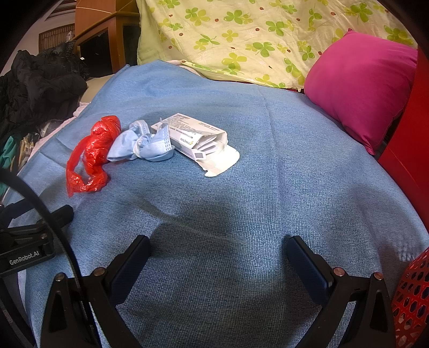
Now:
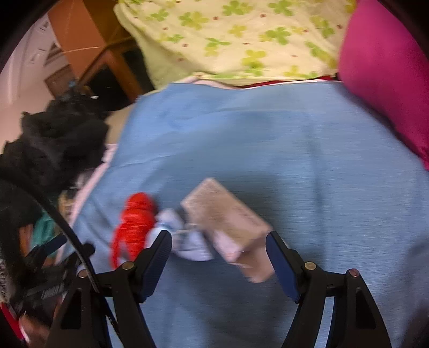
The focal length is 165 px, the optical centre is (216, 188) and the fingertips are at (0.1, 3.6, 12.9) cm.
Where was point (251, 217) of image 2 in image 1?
[212, 127]
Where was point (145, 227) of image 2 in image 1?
[111, 137]
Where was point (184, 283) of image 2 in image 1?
[140, 179]
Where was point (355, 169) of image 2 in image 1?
[299, 130]
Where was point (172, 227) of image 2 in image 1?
[137, 133]
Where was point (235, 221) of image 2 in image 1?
[197, 128]
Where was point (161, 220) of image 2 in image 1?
[127, 130]
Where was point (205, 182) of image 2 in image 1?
[174, 115]
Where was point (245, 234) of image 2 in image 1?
[205, 132]
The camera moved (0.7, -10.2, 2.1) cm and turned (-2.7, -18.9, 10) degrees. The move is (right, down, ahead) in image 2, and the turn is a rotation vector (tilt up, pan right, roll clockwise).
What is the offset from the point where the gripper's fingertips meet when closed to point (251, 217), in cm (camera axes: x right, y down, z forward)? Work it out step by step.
Same point in image 1: (212, 127)
Lens distortion: small
With the camera's turn undone = (212, 127) rotated by (2.7, 18.9, -10) degrees = (256, 112)
Parallax in y = 112 - 217 = -105 px
Pixels from centre = 112 - 188 = -76 px
Depth = (focal length * move down - pixels from centre * move ahead) / parallax = (165 * (-10.2) - (-76) * 2.1) / (-105) = (-1683 - (-159.6)) / (-105) = -1523.4 / (-105) = 14.5 cm
Right of the camera = (x - centre x) * depth / focal length = (251 - 216) * 14.5 / 165 = 3.1 cm
Down from the camera = (y - centre y) * depth / focal length = (217 - 188) * 14.5 / 165 = 2.5 cm
Offset = (right, down, depth) - fingertips = (3.1, 2.5, 14.5) - (0.1, 3.6, 12.9) = (3.0, -1.1, 1.6) cm
Would closing now pinch that exact spot? no
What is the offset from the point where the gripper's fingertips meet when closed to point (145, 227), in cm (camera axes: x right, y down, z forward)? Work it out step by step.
Same point in image 1: (111, 137)
Lens distortion: too large to triangulate
Depth: about 18.1 cm
Right of the camera: about -8.5 cm
Down from the camera: about 4.7 cm
Offset = (right, down, depth) - fingertips = (-8.5, 4.7, 18.1) - (0.1, 3.6, 12.9) = (-8.6, 1.1, 5.2) cm
Would closing now pinch that exact spot? no
